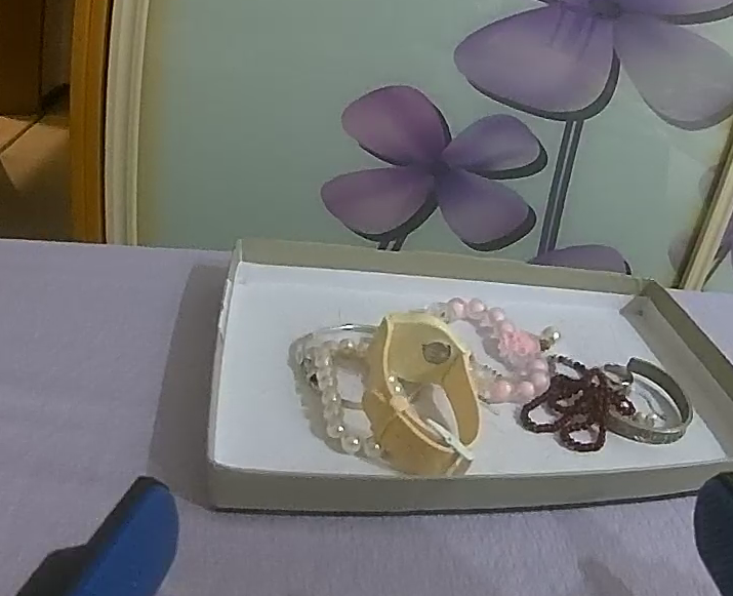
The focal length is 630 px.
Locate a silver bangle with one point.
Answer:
(662,410)

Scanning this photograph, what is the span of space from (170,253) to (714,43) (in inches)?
28.89

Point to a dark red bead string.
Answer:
(568, 410)

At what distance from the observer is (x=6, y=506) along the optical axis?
8.52 inches

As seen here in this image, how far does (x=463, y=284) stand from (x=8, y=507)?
30.4 cm

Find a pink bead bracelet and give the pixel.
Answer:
(506, 347)

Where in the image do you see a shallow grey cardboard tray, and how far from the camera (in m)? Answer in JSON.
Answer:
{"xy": [257, 296], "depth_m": 0.373}

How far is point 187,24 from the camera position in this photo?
25.06 inches

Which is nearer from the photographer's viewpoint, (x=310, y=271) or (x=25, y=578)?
(x=25, y=578)

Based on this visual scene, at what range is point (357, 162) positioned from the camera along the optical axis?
75.0 cm

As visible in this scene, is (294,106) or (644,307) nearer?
(644,307)

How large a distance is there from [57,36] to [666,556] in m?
3.566

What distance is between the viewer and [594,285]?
1.413 feet

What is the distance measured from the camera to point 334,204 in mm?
777

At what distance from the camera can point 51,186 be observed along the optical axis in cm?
233.5

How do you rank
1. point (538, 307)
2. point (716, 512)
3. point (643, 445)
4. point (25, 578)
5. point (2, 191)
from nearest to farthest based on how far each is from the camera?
point (716, 512) < point (25, 578) < point (643, 445) < point (538, 307) < point (2, 191)

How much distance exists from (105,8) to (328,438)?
1.819 feet

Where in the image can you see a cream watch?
(410, 394)

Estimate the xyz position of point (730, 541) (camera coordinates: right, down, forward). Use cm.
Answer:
(5.6, 3.8, 8.1)

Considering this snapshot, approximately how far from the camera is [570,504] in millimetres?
261

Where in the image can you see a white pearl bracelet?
(329, 405)

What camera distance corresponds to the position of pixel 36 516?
0.711 feet

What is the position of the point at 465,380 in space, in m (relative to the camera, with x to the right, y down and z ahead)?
(0.048, 0.039, 0.299)
